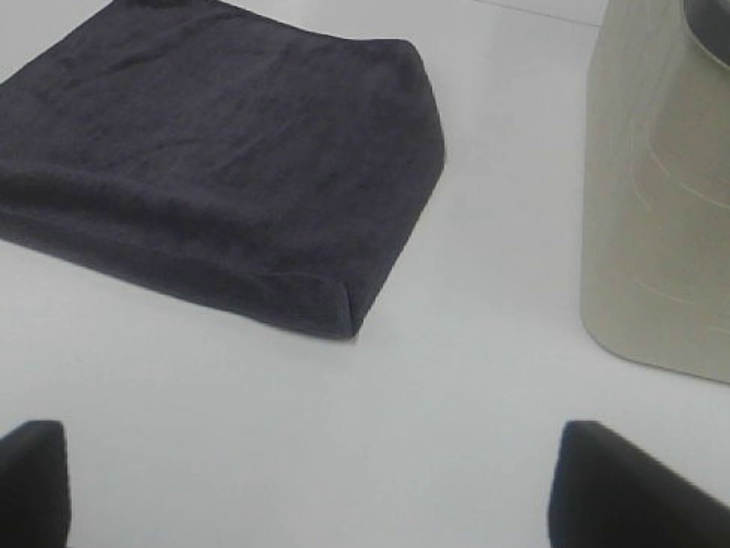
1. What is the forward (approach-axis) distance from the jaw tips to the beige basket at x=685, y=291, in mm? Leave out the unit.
248
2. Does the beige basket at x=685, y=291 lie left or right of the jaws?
right
